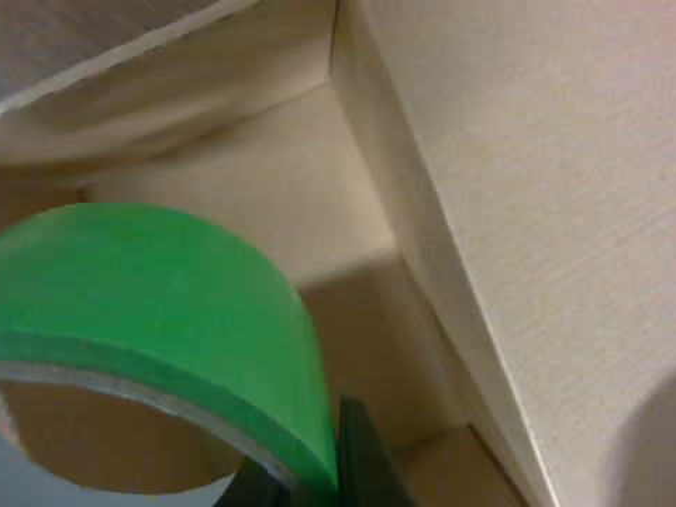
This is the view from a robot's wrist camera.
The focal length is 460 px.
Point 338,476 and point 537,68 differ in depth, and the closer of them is point 338,476.
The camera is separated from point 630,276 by 139 mm.
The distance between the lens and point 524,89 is 128 mm.
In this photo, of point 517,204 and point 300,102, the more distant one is point 300,102.
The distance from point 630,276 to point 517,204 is 43 mm.
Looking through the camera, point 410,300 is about 226 mm away.
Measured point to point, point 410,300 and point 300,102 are 109 mm apart.
